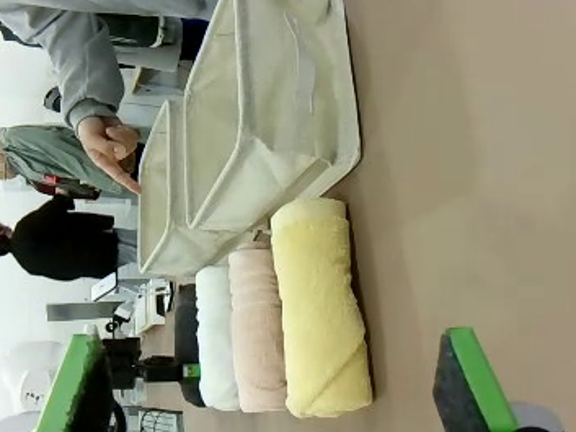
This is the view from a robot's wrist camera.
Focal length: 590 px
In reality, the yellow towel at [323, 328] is 7.3 cm wide.
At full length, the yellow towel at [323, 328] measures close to 21.0 cm.
